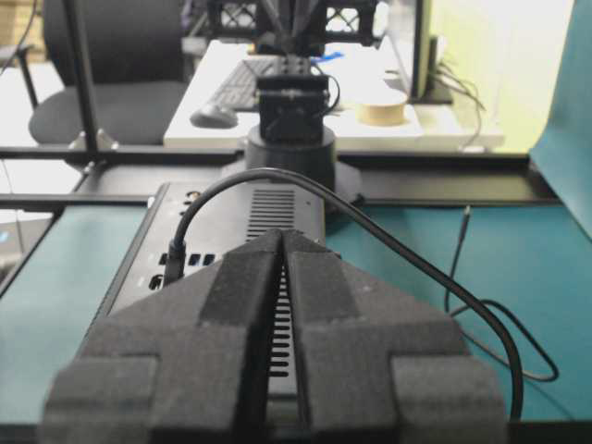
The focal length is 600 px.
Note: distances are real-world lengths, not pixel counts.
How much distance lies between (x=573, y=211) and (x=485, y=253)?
0.175 metres

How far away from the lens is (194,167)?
3.181 ft

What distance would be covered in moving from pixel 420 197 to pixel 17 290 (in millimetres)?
553

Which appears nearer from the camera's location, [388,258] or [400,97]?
[388,258]

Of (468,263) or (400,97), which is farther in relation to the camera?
(400,97)

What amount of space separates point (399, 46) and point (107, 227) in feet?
2.402

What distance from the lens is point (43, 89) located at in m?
2.664

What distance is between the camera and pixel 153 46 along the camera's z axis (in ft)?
6.657

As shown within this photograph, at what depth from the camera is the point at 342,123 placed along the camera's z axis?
3.799 feet

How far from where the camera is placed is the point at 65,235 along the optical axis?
773 mm

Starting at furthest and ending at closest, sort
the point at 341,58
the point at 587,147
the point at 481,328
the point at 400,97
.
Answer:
the point at 341,58, the point at 400,97, the point at 587,147, the point at 481,328

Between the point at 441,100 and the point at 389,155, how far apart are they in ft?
1.229

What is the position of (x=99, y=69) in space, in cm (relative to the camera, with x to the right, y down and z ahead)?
(-65.2, -54.9, 203.5)

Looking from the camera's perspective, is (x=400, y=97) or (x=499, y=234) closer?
(x=499, y=234)

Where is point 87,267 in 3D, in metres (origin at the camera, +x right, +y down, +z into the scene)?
(-0.241, 0.042, 0.709)

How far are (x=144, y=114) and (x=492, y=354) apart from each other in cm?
146.4

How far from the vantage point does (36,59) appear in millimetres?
2929

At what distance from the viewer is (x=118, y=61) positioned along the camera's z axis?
2032mm

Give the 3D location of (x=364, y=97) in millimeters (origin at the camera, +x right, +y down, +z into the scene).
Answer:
(142, -262, 1171)

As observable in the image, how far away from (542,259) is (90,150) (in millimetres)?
697

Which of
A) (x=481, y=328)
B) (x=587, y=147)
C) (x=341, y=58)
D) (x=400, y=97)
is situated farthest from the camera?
(x=341, y=58)

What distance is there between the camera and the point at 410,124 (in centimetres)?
115.8

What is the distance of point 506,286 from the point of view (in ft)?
2.255
